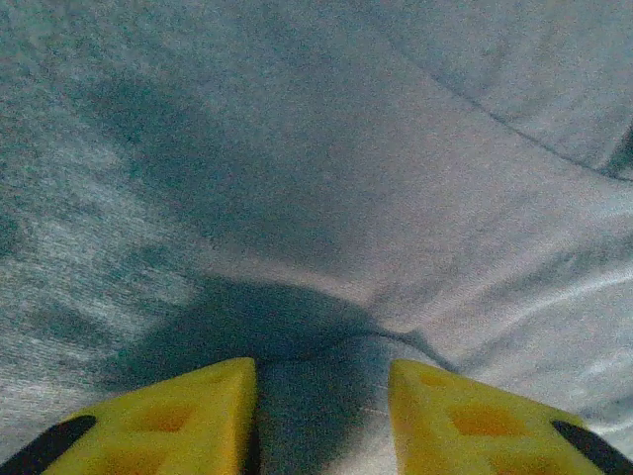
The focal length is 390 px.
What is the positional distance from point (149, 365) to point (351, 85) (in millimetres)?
87

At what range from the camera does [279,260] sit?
0.336 ft

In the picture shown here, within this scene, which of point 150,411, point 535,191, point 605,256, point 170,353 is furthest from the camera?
point 605,256

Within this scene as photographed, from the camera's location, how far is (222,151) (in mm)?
89

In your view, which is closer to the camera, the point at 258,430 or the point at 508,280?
the point at 258,430

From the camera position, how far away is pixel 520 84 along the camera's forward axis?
0.119m

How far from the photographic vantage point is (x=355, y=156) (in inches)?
4.05

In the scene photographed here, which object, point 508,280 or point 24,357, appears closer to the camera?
point 24,357

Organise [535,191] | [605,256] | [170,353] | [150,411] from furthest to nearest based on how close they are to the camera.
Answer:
[605,256], [535,191], [170,353], [150,411]

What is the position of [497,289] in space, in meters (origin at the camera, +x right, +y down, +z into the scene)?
(0.067, 0.019, 0.142)

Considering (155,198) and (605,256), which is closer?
(155,198)

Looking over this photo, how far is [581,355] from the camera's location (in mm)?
182

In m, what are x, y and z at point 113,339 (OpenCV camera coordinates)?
(-0.048, 0.025, 0.091)

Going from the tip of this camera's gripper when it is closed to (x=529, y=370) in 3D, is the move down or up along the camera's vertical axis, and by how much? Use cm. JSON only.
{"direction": "down", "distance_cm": 2.4}

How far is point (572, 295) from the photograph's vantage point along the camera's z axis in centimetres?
16.3

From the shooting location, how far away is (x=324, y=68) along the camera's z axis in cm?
9.3

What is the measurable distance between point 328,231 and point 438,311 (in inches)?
2.14

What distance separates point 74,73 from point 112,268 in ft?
0.133

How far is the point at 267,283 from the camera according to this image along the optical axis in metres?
0.103

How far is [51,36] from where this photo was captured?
0.231 feet

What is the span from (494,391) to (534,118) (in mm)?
94

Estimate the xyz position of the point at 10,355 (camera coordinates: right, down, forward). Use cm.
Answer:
(-6.7, 2.6, 8.3)

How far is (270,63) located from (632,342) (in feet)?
0.749

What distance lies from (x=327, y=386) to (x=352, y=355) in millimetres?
15

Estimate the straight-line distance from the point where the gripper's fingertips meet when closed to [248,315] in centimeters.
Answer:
2.6

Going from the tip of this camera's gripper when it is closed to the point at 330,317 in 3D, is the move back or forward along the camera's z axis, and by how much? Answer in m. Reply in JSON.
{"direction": "forward", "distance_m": 0.021}

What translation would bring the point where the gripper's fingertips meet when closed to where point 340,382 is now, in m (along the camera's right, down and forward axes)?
(0.005, 0.004, 0.007)
